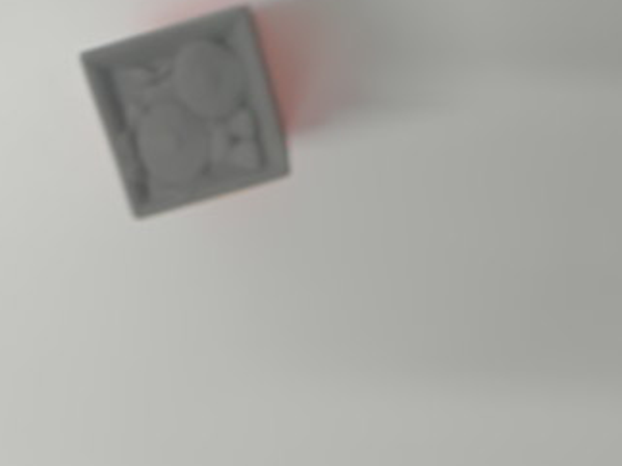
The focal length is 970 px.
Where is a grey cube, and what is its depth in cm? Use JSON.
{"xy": [187, 108], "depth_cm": 31.2}
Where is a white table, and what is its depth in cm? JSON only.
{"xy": [249, 411], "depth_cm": 45.3}
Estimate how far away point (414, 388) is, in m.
0.448
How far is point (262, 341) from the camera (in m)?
0.442
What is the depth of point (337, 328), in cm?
44.0
